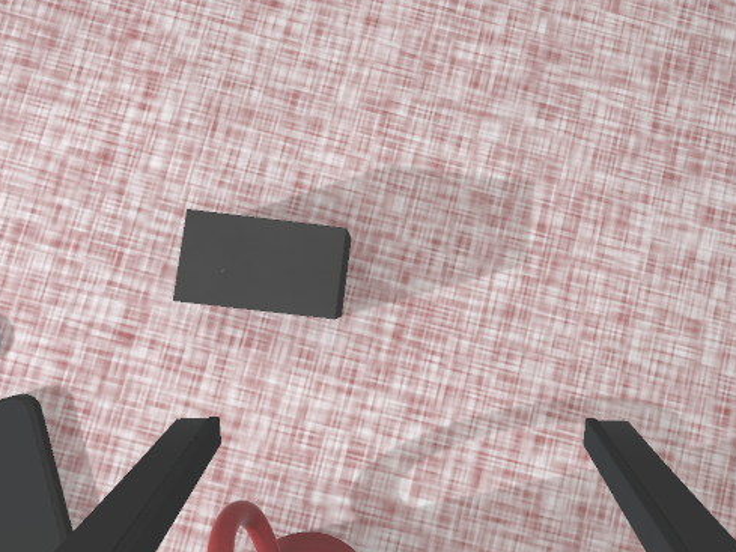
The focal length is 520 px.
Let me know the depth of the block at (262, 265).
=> 9.4 inches.
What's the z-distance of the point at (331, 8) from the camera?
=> 11.2 inches.
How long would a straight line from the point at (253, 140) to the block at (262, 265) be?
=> 3.2 inches.
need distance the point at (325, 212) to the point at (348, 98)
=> 2.5 inches.
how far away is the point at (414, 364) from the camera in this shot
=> 10.8 inches.
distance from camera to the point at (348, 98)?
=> 11.1 inches.
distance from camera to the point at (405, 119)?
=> 11.0 inches.
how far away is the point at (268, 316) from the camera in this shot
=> 10.9 inches.
